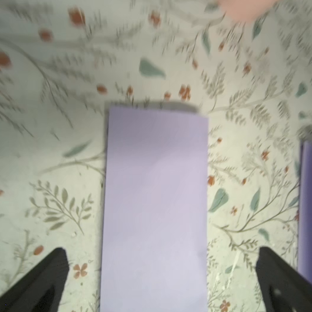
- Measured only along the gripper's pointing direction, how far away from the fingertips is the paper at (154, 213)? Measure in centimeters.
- approximately 9.1 centimeters
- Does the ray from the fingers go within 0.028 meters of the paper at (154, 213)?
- no
